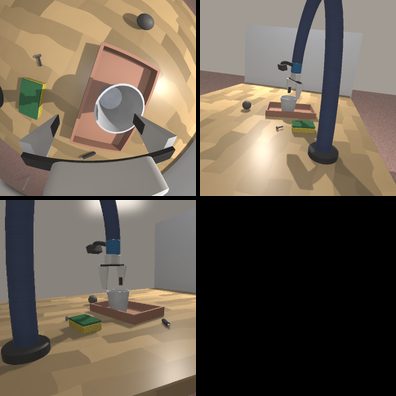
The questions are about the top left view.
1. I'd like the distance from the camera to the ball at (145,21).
about 15.0 centimetres
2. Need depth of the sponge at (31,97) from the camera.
about 17.9 centimetres
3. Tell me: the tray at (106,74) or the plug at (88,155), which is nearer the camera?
the tray
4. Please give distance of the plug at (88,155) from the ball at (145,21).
about 37.0 centimetres
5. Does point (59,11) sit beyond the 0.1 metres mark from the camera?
yes
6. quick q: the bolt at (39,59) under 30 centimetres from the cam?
yes
